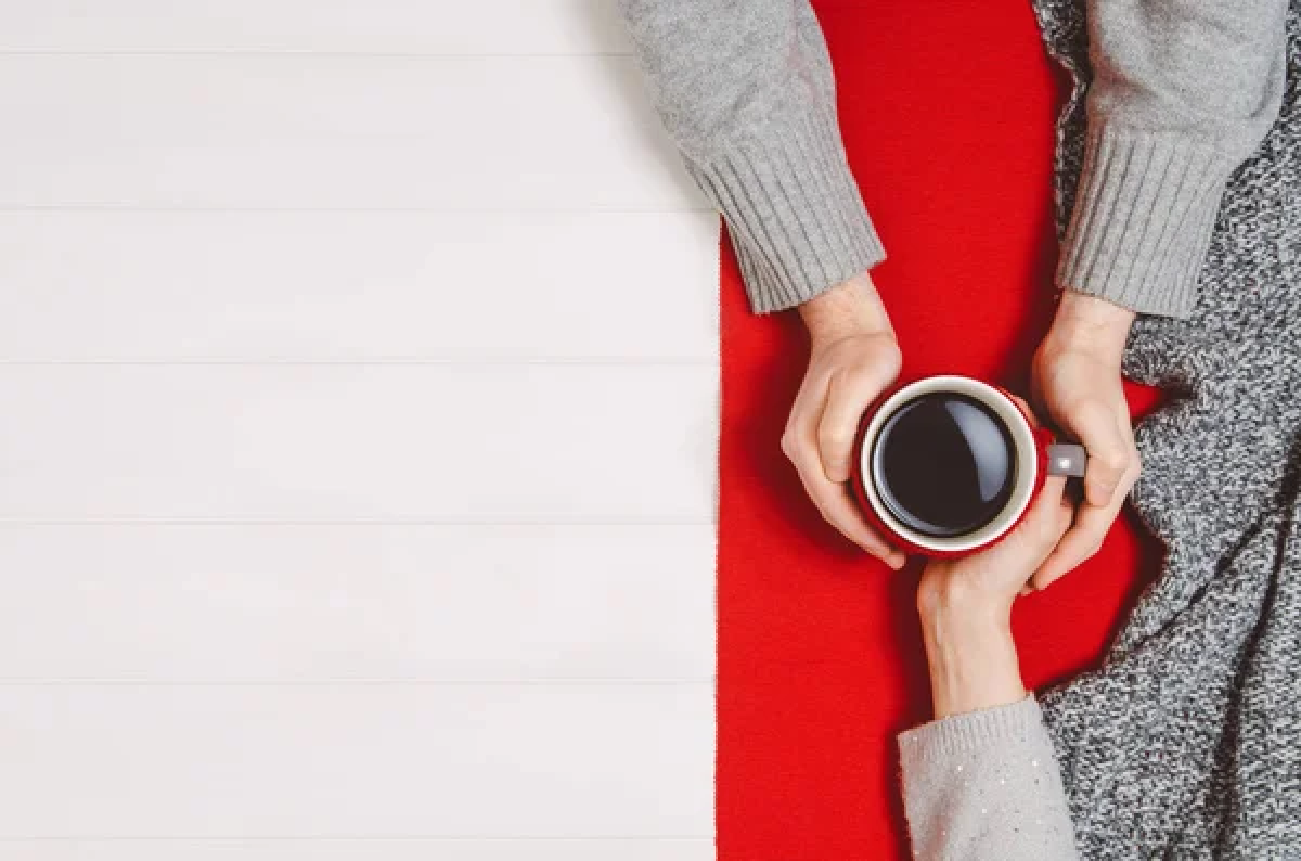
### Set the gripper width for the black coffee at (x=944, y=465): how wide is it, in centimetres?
About 7.9 centimetres

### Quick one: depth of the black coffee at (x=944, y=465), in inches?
About 43.9 inches

